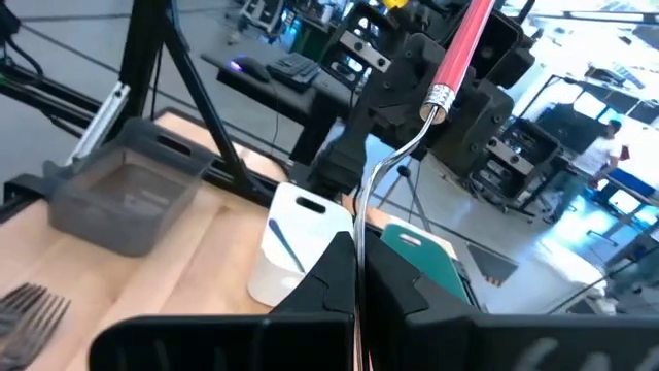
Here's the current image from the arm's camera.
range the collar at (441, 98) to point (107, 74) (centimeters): 292.2
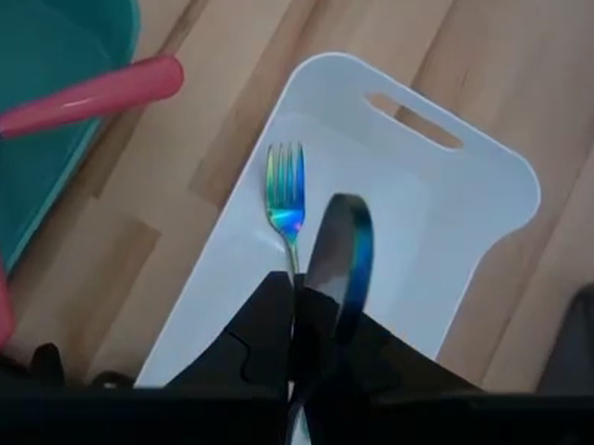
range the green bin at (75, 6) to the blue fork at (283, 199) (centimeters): 15.6
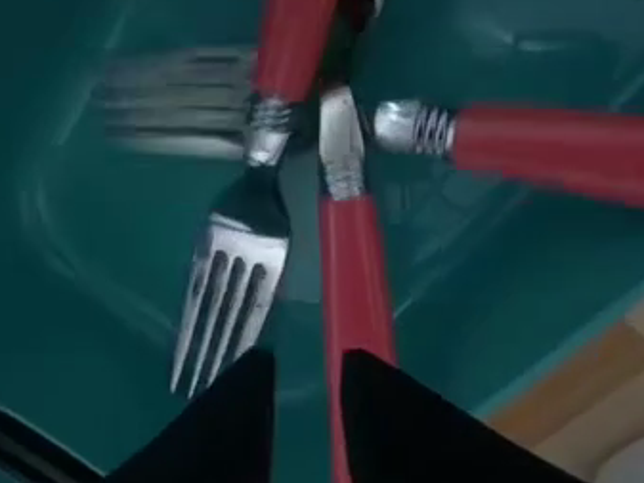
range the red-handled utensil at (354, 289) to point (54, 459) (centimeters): 9.0
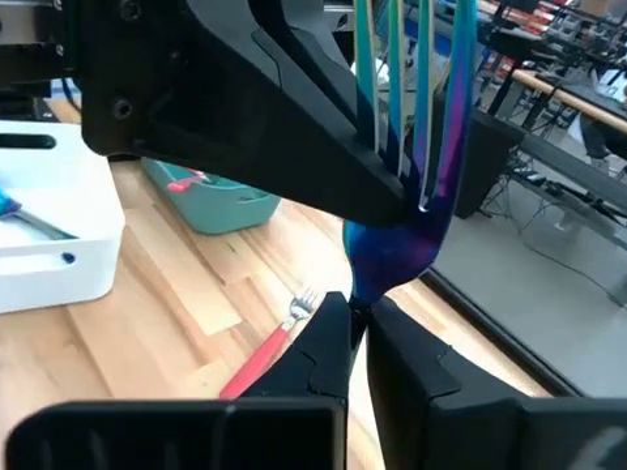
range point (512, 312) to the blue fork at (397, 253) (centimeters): 221.4
